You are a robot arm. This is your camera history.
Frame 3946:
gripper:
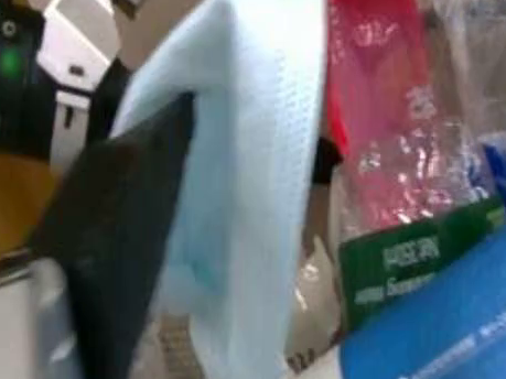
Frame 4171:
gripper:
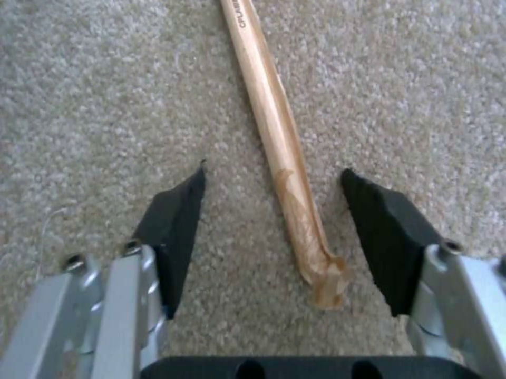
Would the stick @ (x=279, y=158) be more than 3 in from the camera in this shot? Yes
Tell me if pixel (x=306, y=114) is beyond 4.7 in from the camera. Yes
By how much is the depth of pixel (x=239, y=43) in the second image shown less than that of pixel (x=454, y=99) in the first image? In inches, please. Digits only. 4.5
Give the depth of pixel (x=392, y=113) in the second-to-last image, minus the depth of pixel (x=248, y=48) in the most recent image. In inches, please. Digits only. 4.7
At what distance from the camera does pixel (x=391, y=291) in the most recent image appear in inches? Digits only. 3.6
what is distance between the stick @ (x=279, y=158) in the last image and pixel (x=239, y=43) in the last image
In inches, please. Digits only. 2.2
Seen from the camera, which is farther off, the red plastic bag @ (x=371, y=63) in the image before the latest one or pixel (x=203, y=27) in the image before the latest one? red plastic bag @ (x=371, y=63) in the image before the latest one
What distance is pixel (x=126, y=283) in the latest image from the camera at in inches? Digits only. 2.7
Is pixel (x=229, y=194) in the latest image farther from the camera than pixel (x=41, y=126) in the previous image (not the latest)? No
